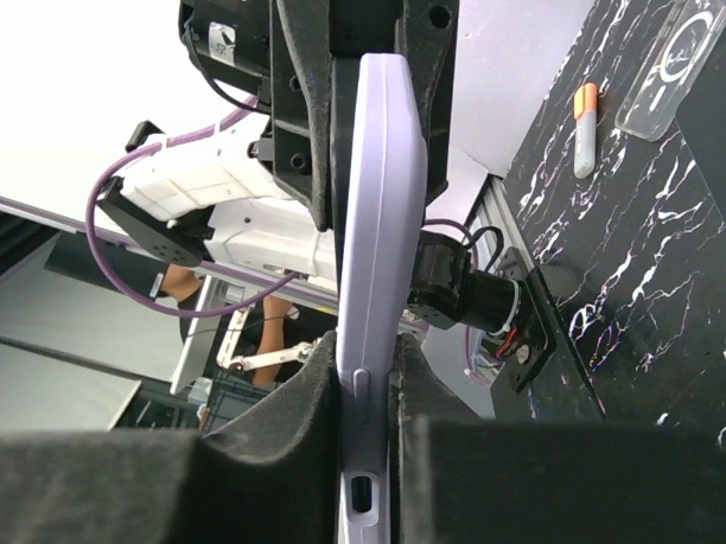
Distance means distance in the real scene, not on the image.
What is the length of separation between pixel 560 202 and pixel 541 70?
27.2cm

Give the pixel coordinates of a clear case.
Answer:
[681, 52]

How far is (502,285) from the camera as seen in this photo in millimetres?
540

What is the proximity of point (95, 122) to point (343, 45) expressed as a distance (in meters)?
0.74

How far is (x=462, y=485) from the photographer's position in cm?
3.2

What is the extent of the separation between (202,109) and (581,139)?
1.755 feet

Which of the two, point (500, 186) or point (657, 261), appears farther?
point (500, 186)

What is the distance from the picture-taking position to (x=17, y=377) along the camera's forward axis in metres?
2.97

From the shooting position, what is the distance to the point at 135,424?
2.98m

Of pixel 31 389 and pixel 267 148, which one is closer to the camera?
pixel 267 148

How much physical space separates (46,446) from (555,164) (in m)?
0.62

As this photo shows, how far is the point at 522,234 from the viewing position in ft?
2.03

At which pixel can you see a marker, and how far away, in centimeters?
(585,127), 51.2 centimeters

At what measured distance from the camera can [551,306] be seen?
1.595 ft

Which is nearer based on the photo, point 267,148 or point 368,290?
point 368,290

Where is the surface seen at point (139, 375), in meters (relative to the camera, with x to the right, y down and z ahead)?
(-1.320, 0.615, 3.125)

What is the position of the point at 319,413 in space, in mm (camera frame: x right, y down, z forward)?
(-7, 24, 87)

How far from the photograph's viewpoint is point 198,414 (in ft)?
9.24

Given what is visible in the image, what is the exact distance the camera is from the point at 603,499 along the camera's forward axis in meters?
0.03
